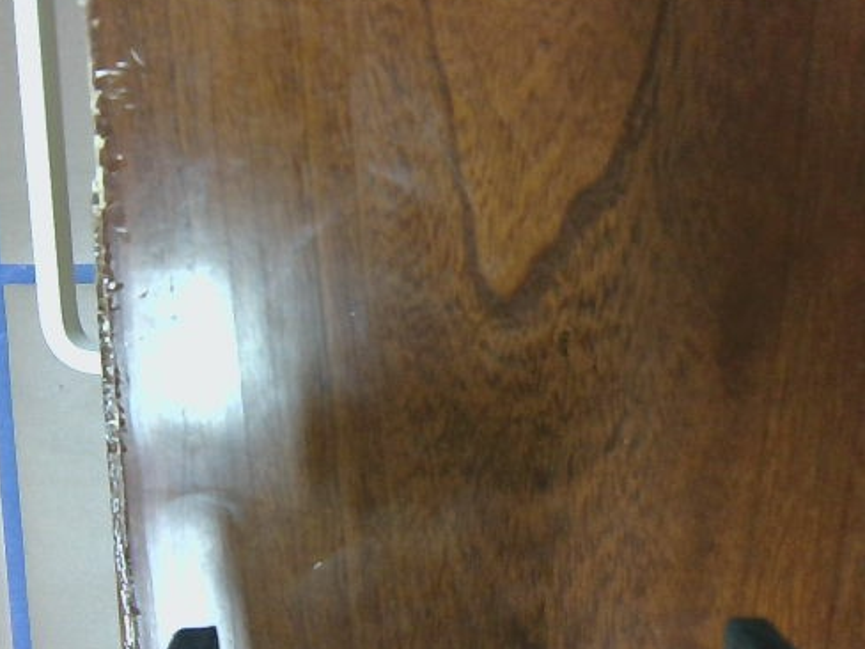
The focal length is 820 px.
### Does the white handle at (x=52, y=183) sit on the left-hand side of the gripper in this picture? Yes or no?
Yes.

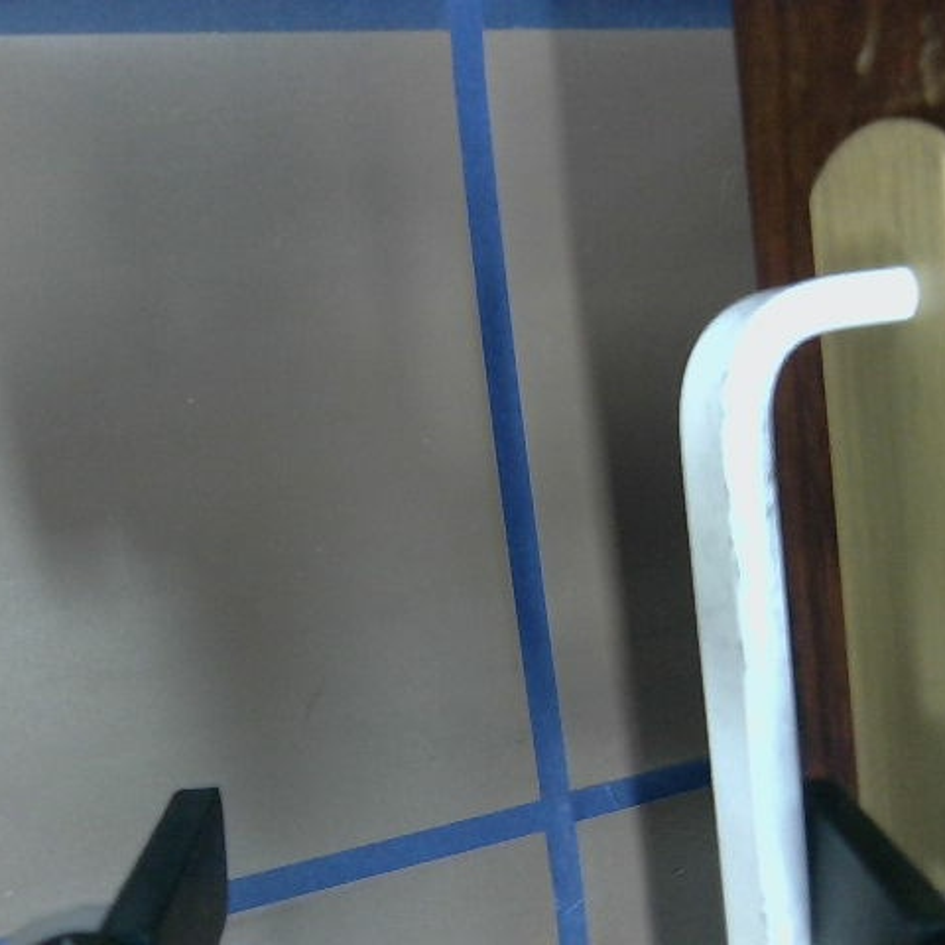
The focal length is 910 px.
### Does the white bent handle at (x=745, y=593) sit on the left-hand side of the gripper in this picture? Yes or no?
No.

